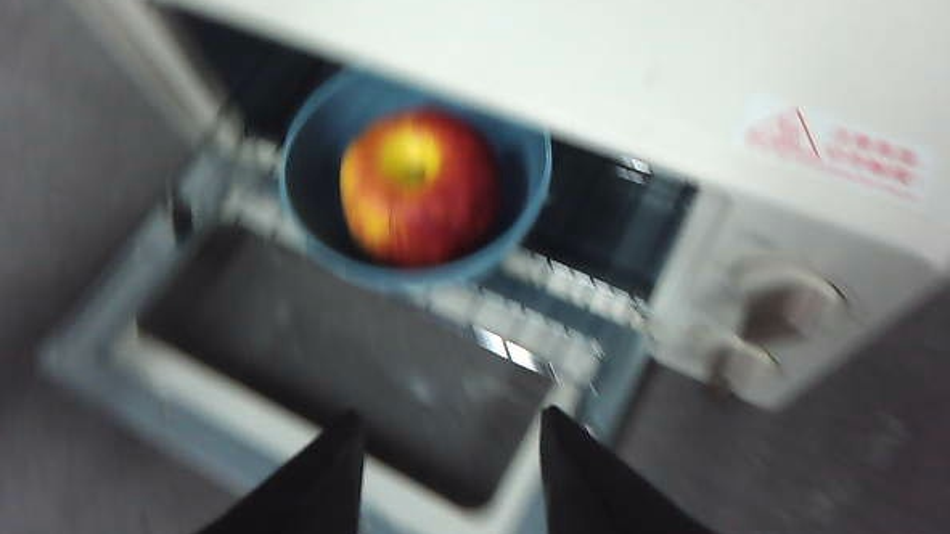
Prompt: The oven located at x=565, y=5, left of the hand or right of it?
Response: right

Prompt: I need to line up with the bowl located at x=311, y=182. How far sideways?
Response: left: 6.3 cm

Prompt: Along the approach vector, what's the offset from the TCP to the oven located at x=565, y=5?
Response: approximately 16.2 cm

Prompt: tell me up or down in the wrist image to point at the oven located at x=565, y=5
Response: up

Prompt: The bowl located at x=311, y=182 — how far ahead of the fingertips along the approach axis?
Response: approximately 21.8 cm

